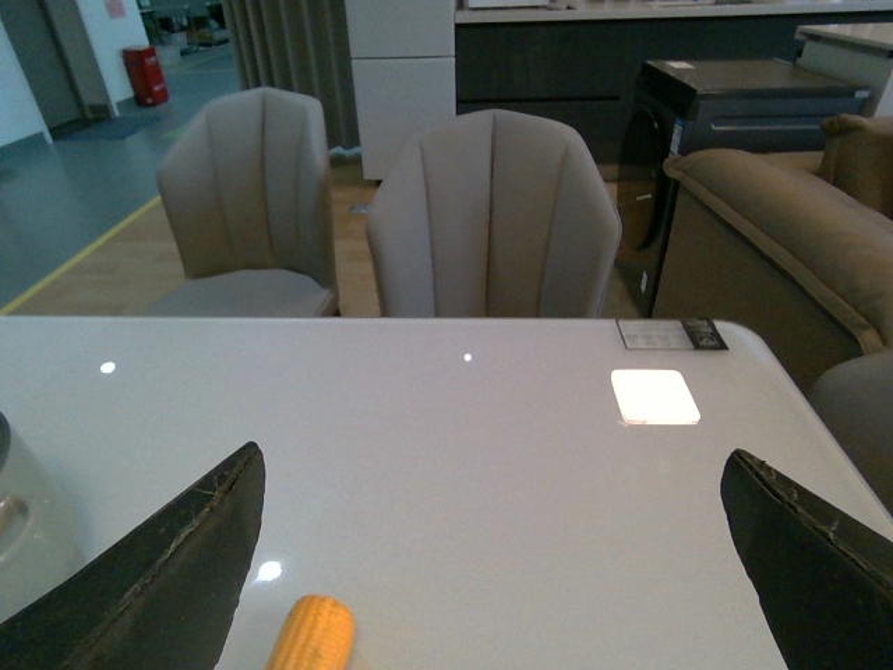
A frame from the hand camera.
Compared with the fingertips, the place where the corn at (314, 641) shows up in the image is lower.
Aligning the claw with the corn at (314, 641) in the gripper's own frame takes 9.6 centimeters left and 28.6 centimeters down.
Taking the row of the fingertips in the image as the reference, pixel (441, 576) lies below it.
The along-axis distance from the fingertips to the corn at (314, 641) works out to 14.1 centimeters.
